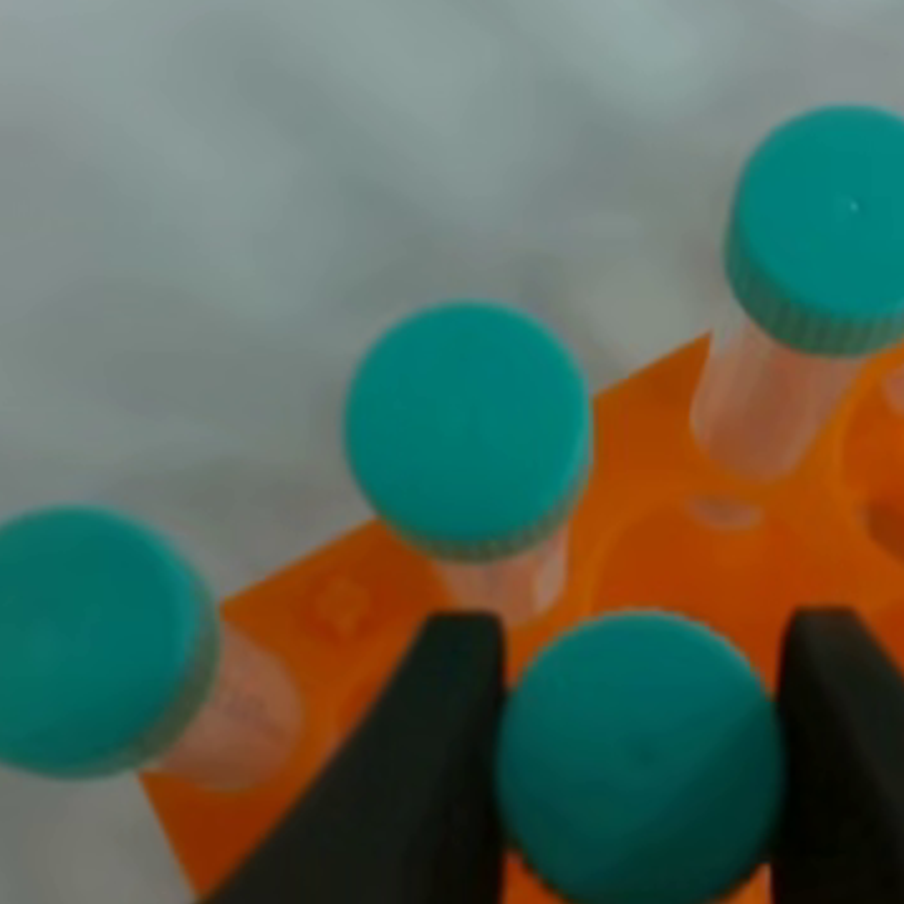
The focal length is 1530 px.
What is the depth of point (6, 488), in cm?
22.3
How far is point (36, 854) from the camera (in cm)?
20.7
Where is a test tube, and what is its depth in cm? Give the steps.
Position in the image: (640, 763)
Edge pixels: (496, 768), (784, 768)
Span in pixels = 784 − 496 = 288 px
Real span ≈ 2.0 cm
Depth = focal length × real span / span in pixels = 1530 × 2.0 / 288 = 10.6 cm
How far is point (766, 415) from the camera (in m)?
0.166
